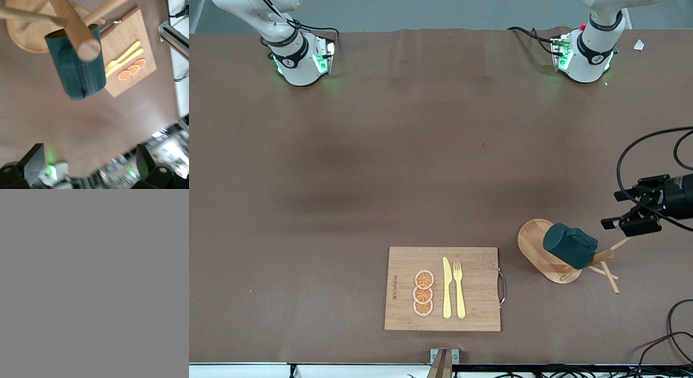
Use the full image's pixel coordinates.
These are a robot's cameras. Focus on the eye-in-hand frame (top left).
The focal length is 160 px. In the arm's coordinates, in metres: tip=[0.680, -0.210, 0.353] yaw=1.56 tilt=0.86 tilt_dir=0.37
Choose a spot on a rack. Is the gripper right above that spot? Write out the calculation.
Rack: pixel (76, 27)
Spot straight below the gripper: (65, 90)
Error right in the picture ≈ 0.028 m
Error up in the picture ≈ 0.086 m
Picture right, in the arm's axes = (cos(yaw), sin(yaw)) = (cos(1.56), sin(1.56)) = (0.011, 1.000)
Picture up, in the arm's axes = (-sin(yaw), cos(yaw)) = (-1.000, 0.011)
Move = error right * picture right + error up * picture up = 0.028 * (0.011, 1.000) + 0.086 * (-1.000, 0.011) = (-0.086, 0.029) m
Goal = tip + move = (0.680, -0.210) + (-0.086, 0.029) = (0.594, -0.181) m
Length of the move = sqrt((-0.086)^2 + 0.029^2) = 0.091 m
Lined up (within 0.02 m)? 0.091 >= 0.02, so no
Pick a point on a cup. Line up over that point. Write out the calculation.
Cup: pixel (77, 67)
Spot straight below the gripper: (65, 90)
Error right in the picture ≈ 0.021 m
Error up in the picture ≈ 0.040 m
Picture right, in the arm's axes = (cos(yaw), sin(yaw)) = (cos(1.56), sin(1.56)) = (0.011, 1.000)
Picture up, in the arm's axes = (-sin(yaw), cos(yaw)) = (-1.000, 0.011)
Move = error right * picture right + error up * picture up = 0.021 * (0.011, 1.000) + 0.040 * (-1.000, 0.011) = (-0.040, 0.021) m
Goal = tip + move = (0.680, -0.210) + (-0.040, 0.021) = (0.640, -0.189) m
Length of the move = sqrt((-0.040)^2 + 0.021^2) = 0.045 m
Lined up to begin with (within 0.02 m)? 0.045 >= 0.02, so no
